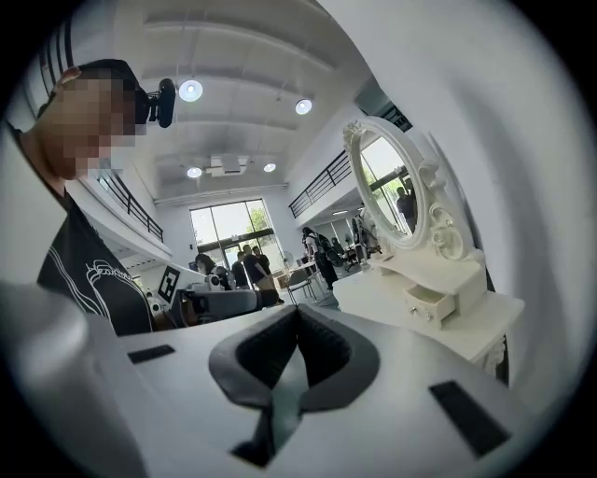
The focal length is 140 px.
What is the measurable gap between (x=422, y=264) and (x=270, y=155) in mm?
6259

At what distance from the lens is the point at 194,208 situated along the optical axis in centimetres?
490.9

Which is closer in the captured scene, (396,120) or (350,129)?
(350,129)

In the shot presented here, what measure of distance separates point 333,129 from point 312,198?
2.76 m

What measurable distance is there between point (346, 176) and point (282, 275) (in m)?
4.29

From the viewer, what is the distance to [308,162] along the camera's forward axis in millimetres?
5417

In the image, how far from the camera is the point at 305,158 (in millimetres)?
5488

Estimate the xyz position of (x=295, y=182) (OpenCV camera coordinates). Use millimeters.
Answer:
(-138, -2596, 6390)

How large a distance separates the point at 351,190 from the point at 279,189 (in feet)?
12.38

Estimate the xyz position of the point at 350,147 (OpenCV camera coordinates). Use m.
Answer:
(0.299, -0.520, 0.702)

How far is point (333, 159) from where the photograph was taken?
4.44 m

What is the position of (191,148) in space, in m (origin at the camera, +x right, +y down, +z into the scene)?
(-3.519, -2.934, 3.549)

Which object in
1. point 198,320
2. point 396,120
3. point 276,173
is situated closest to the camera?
point 198,320

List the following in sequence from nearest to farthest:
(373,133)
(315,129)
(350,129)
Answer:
(373,133), (350,129), (315,129)

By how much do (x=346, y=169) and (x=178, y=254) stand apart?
642.3 centimetres

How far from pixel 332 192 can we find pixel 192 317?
5.23 meters

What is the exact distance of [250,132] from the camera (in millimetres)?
4026

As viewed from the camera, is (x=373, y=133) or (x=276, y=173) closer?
(x=373, y=133)

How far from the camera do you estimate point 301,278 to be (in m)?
2.95

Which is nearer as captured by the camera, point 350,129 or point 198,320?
point 198,320

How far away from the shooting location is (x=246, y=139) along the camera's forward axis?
13.969 feet

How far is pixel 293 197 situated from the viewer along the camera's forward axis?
6.77 m

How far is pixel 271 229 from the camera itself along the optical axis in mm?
6357
